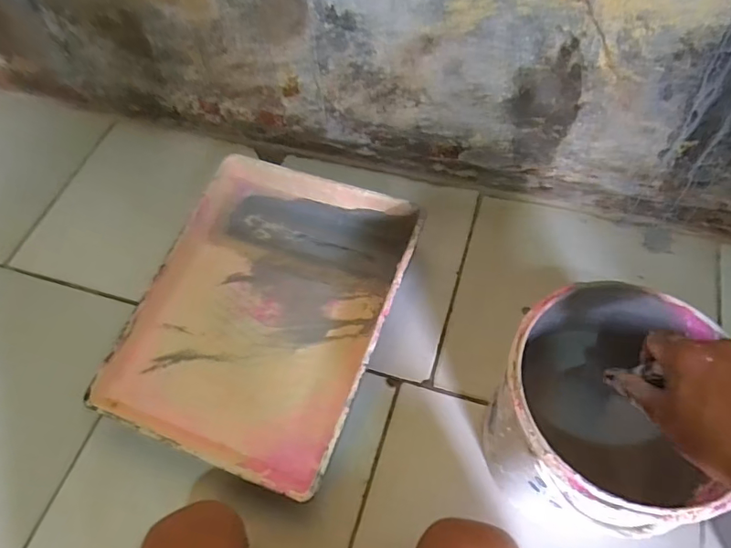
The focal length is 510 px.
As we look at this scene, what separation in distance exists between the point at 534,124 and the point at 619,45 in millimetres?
131

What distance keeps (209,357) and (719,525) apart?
566 mm

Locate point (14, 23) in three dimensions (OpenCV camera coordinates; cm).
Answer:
(-54.0, -38.5, 78.8)

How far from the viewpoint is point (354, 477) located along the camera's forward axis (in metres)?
0.549

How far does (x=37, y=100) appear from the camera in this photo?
94.7 centimetres

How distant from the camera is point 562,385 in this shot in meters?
0.505

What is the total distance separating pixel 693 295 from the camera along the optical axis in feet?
2.075

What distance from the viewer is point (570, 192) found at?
69.8 centimetres

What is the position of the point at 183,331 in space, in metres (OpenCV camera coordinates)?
(-0.224, 0.071, 0.629)

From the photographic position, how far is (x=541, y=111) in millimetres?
610

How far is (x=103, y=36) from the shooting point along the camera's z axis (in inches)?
29.40

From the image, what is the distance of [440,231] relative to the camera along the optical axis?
2.293 feet

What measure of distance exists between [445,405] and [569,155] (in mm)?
349

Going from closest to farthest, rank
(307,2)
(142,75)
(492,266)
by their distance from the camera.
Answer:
(307,2), (492,266), (142,75)

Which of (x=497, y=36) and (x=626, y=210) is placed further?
(x=626, y=210)

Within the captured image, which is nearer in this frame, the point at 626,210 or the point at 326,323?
the point at 326,323

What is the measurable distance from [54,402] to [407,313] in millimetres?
477

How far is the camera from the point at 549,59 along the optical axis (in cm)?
55.3

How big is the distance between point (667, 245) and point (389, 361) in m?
0.405

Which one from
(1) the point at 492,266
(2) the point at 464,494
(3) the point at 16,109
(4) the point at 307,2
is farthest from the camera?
(3) the point at 16,109

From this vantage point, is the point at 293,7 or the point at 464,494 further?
the point at 293,7

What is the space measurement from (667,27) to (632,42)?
3.1 centimetres

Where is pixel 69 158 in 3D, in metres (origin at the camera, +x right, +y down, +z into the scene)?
(-0.557, -0.218, 0.967)
